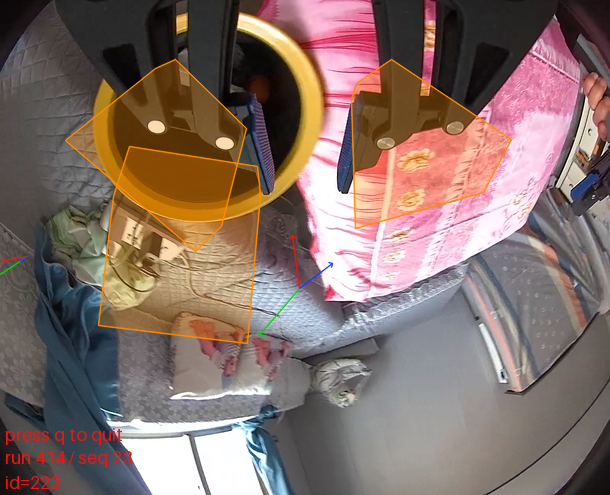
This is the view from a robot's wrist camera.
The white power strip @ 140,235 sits 0.39 meters from the camera.
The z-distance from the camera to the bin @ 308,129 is 0.25 meters.
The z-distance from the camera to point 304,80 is 0.20 meters.
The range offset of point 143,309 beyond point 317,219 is 0.27 meters.
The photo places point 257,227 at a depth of 0.62 meters.
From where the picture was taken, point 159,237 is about 0.41 meters away.
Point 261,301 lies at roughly 0.81 meters from the camera.
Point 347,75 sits 0.18 meters from the camera.
